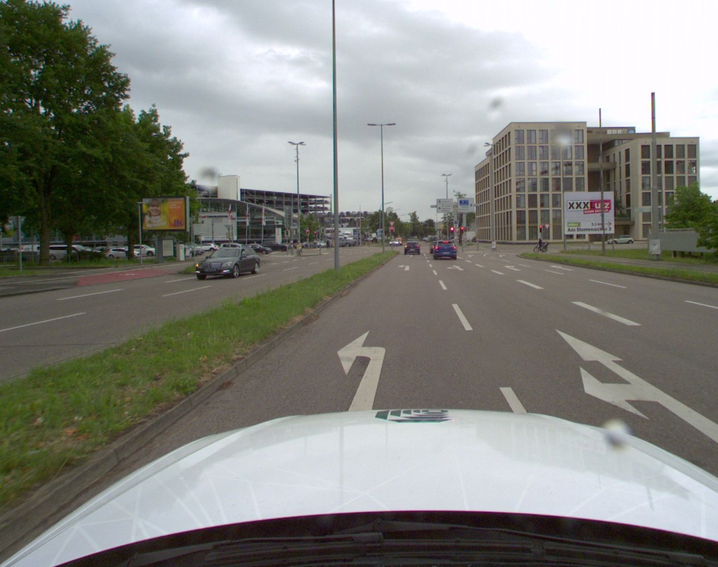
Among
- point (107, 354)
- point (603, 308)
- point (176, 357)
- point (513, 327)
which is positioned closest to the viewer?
point (176, 357)

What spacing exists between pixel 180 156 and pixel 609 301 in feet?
152

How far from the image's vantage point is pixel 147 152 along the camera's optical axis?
44727 mm

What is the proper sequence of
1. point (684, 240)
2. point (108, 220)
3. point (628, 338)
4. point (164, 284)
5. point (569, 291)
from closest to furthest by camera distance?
point (628, 338)
point (569, 291)
point (164, 284)
point (684, 240)
point (108, 220)

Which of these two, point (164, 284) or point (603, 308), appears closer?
point (603, 308)

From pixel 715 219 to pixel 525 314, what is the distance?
19057 millimetres

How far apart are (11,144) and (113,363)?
28605 mm

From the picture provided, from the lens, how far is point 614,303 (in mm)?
9761

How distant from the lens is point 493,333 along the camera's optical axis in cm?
711

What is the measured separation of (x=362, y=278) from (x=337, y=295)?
17.8 feet

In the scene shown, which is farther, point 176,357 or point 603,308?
point 603,308

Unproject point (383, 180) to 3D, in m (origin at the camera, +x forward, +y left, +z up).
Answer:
(40.63, -2.44, 9.51)

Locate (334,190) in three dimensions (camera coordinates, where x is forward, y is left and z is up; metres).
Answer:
(17.26, 0.86, 3.59)

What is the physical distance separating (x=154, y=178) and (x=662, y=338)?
44482 mm

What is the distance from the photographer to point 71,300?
48.3 feet

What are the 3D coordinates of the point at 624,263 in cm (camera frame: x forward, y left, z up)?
(2252, -1436, 100)

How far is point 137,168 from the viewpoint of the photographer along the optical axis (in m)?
38.0

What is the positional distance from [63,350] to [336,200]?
11771 millimetres

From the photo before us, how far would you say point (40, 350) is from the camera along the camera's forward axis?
687 centimetres

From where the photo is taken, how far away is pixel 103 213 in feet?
136

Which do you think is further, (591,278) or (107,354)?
(591,278)

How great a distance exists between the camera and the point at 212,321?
24.7 feet

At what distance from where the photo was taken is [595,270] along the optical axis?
832 inches
